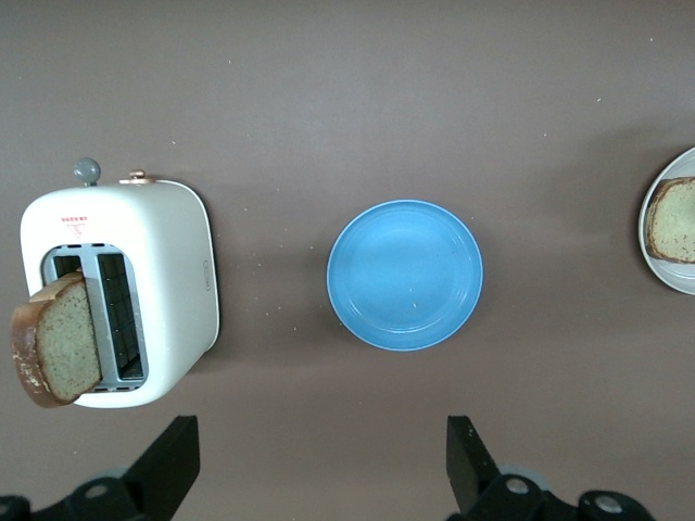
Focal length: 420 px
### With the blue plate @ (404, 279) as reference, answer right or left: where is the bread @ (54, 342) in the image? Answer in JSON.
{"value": "left"}

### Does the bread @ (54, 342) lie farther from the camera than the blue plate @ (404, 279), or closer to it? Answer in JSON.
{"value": "closer"}

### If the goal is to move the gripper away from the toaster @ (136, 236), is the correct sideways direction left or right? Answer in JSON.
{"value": "right"}

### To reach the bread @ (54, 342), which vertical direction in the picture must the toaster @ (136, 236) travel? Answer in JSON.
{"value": "down"}

